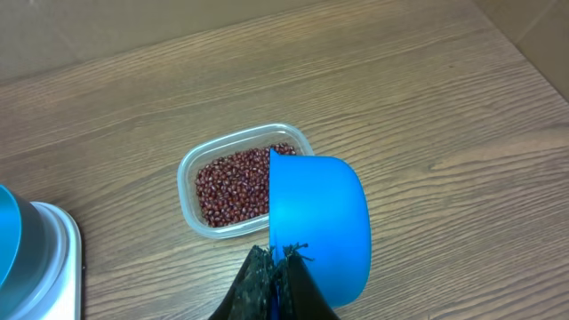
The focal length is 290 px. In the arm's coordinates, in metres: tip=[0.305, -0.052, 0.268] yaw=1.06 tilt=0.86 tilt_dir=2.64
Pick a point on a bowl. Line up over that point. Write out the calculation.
Bowl: at (261, 136)
Going straight down, the gripper lands at: (286, 284)
Error right in the image ≈ -0.031 m
Error up in the image ≈ 0.170 m
Image right, in the arm's axes = (cos(yaw), sin(yaw)) = (cos(1.06), sin(1.06)) = (0.489, 0.872)
Image up, in the arm's axes = (-sin(yaw), cos(yaw)) = (-0.872, 0.489)
Move = error right · image right + error up · image up = -0.031 · (0.489, 0.872) + 0.170 · (-0.872, 0.489) = (-0.163, 0.056) m
Goal = tip + move = (0.305, -0.052) + (-0.163, 0.056) = (0.142, 0.004) m
Distance to move = √((-0.163)² + 0.056²) = 0.172 m
Lined up before moving (within 0.02 m)? 0.172 ≥ 0.02, so no
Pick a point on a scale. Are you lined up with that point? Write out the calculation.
Scale: at (52, 303)
Going straight down, the gripper lands at: (286, 284)
Error right in the image ≈ -0.265 m
Error up in the image ≈ -0.024 m
Image right, in the arm's axes = (cos(yaw), sin(yaw)) = (cos(1.06), sin(1.06)) = (0.489, 0.872)
Image up, in the arm's axes = (-sin(yaw), cos(yaw)) = (-0.872, 0.489)
Move = error right · image right + error up · image up = -0.265 · (0.489, 0.872) + (-0.024) · (-0.872, 0.489) = (-0.109, -0.243) m
Goal = tip + move = (0.305, -0.052) + (-0.109, -0.243) = (0.196, -0.295) m
Distance to move = √((-0.109)² + (-0.243)²) = 0.266 m
Lined up (within 0.02 m)? 0.266 ≥ 0.02, so no
